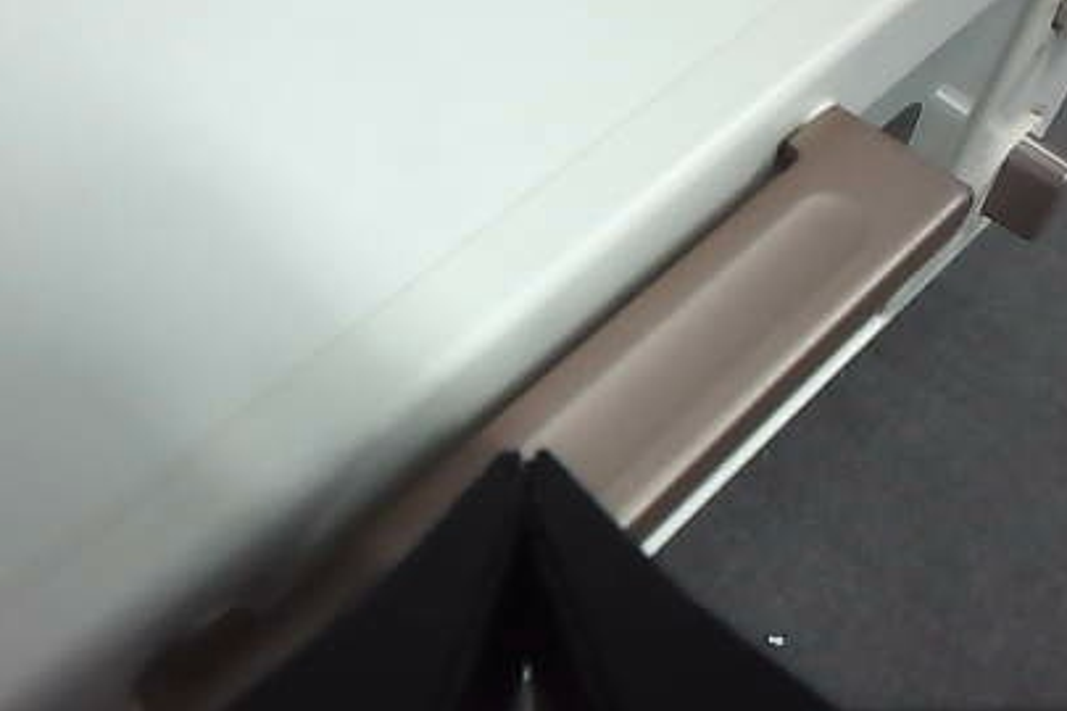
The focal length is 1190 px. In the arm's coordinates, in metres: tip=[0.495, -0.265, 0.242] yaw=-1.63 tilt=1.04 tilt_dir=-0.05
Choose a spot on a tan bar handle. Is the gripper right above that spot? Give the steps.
Tan bar handle: at (641, 409)
Where the gripper would land: (535, 592)
Error right in the picture ≈ 0.014 m
Error up in the picture ≈ 0.030 m
Picture right, in the arm's axes = (cos(yaw), sin(yaw)) = (cos(-1.63), sin(-1.63)) = (-0.059, -0.998)
Picture up, in the arm's axes = (-sin(yaw), cos(yaw)) = (0.998, -0.059)
Move = error right × picture right + error up × picture up = 0.014 × (-0.059, -0.998) + 0.030 × (0.998, -0.059) = (0.029, -0.016) m
Goal = tip + move = (0.495, -0.265) + (0.029, -0.016) = (0.524, -0.281) m
Length of the move = √(0.029² + (-0.016)²) = 0.033 m
Lined up (within 0.02 m)? 0.033 ≥ 0.02, so no
